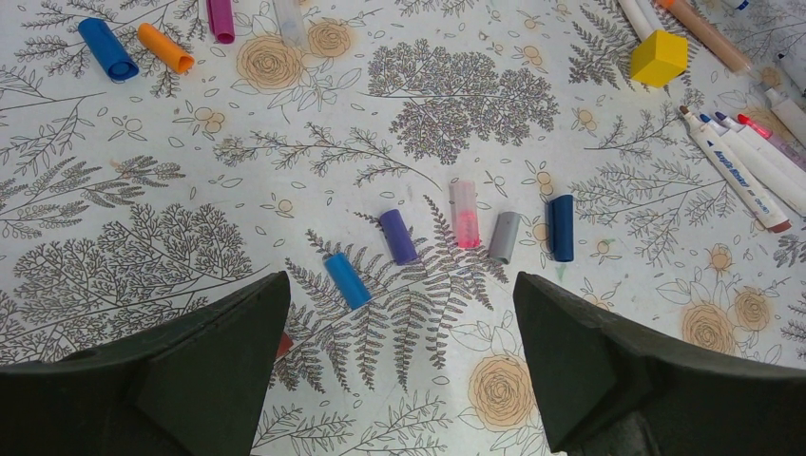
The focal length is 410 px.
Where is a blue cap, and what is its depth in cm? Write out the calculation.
Position in the image: (336, 263)
Edges: (333, 256), (362, 305)
Span in the image = sqrt((362 - 333)**2 + (305 - 256)**2) = 57 px
Actual span ~ 3.1 cm
Distance = focal length * actual span / span in the image = 410 * 3.1 / 57 = 22.3 cm
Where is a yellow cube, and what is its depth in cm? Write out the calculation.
Position in the image: (662, 52)
Edges: (634, 50), (685, 67)
Span in the image = sqrt((685 - 634)**2 + (67 - 50)**2) = 54 px
Actual span ~ 3.7 cm
Distance = focal length * actual span / span in the image = 410 * 3.7 / 54 = 28.1 cm
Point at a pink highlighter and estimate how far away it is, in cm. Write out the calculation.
Position in the image: (463, 187)
Edges: (462, 180), (468, 248)
Span in the image = sqrt((468 - 462)**2 + (248 - 180)**2) = 68 px
Actual span ~ 4.1 cm
Distance = focal length * actual span / span in the image = 410 * 4.1 / 68 = 24.7 cm
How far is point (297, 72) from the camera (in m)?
0.252
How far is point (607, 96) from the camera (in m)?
0.294
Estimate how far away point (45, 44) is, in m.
0.227
